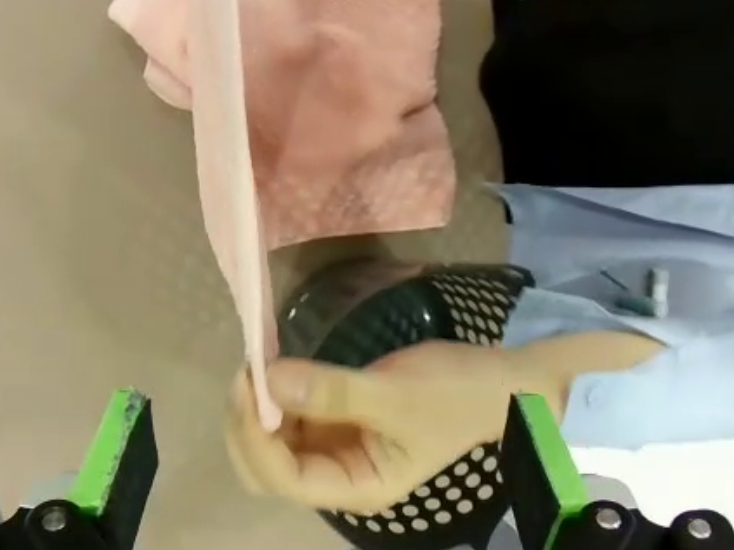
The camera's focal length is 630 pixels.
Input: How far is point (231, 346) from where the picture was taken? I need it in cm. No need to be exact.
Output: 62 cm or so.
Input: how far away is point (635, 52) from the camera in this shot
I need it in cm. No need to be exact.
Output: Point (635, 52) sits about 49 cm away.
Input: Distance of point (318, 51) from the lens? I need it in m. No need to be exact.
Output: The camera is 0.59 m from point (318, 51).
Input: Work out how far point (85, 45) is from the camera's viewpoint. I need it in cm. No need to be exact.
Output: About 52 cm from the camera.
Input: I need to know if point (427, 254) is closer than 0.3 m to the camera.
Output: no
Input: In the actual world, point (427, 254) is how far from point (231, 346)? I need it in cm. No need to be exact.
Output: My estimate is 23 cm.
